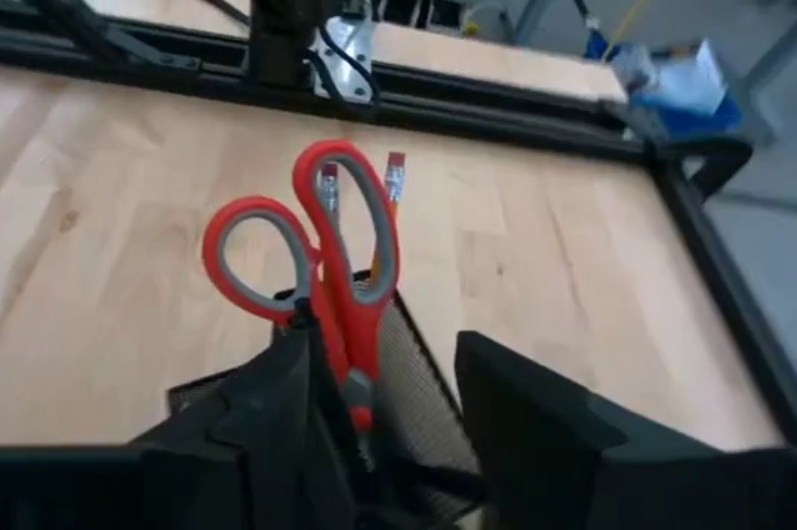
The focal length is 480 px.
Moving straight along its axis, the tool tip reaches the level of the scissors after 0.07 m.
